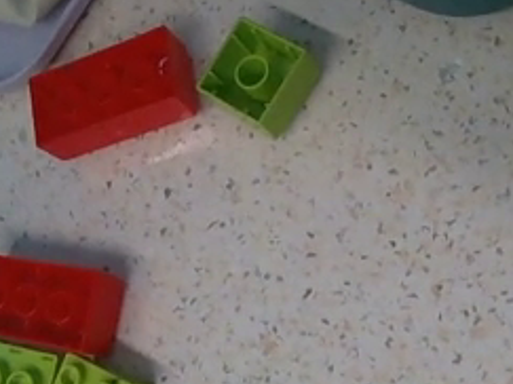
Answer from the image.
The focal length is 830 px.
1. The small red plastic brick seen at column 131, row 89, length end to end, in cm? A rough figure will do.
7
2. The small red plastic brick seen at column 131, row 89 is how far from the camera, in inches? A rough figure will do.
13
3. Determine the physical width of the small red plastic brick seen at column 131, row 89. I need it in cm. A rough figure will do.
4
